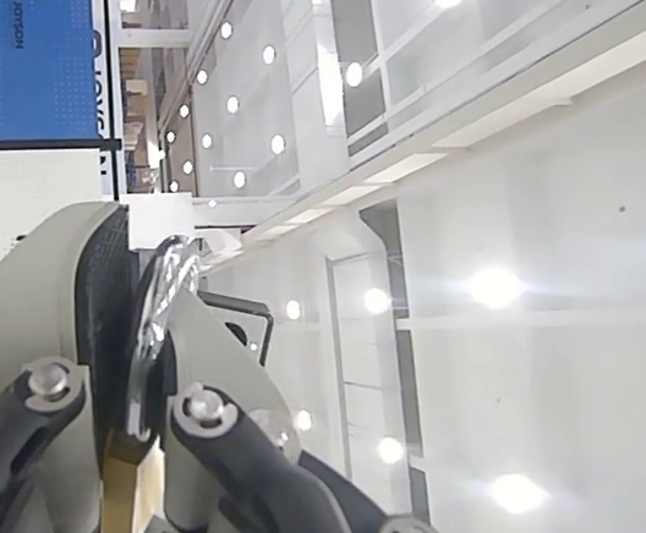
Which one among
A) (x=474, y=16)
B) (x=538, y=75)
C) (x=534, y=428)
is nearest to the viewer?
(x=538, y=75)

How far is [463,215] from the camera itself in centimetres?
806.5

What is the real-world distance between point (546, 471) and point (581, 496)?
422 millimetres

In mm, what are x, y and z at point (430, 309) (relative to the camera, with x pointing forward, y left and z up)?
(8383, -1342, -565)

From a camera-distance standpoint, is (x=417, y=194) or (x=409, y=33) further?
(x=417, y=194)

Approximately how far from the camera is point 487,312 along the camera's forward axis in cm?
793.7

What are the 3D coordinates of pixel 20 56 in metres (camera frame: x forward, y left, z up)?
(2.905, 1.618, 1.174)

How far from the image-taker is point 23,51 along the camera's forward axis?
2914 mm

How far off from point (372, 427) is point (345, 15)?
560.4 centimetres

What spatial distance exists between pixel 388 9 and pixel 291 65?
140.0 cm

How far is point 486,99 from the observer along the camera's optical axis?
21.960 ft

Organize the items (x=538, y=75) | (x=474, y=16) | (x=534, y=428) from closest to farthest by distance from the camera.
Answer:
(x=538, y=75)
(x=474, y=16)
(x=534, y=428)

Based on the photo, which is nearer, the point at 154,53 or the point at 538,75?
the point at 538,75

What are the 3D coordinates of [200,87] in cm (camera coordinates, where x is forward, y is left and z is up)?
(882.9, 181.0, 275.2)

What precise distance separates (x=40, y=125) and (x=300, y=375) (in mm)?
6920

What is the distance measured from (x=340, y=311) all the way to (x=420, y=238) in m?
1.52

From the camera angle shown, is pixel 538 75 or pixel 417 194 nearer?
pixel 538 75

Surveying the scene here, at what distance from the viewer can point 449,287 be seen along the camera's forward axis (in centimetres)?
822.5

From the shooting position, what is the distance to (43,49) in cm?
295.5

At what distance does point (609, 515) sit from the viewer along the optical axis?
23.113ft

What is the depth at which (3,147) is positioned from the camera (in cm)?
285.3

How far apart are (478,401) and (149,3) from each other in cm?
696.6

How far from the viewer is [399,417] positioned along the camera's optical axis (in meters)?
8.66
